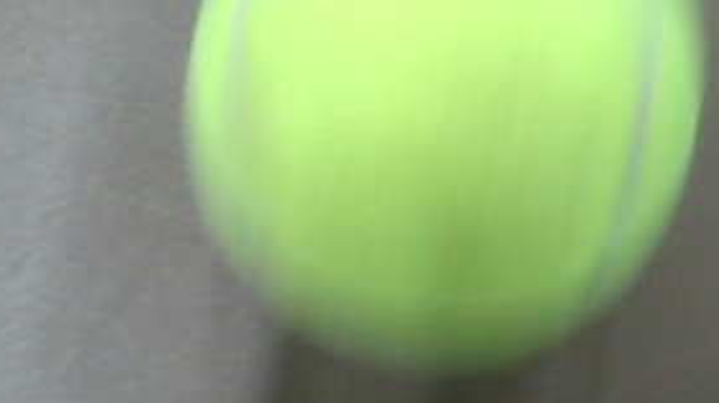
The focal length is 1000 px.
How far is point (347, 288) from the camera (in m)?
0.14
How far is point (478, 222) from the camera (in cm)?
14.2
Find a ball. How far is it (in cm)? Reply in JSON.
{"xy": [440, 80], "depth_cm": 14.1}
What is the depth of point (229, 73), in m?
0.14
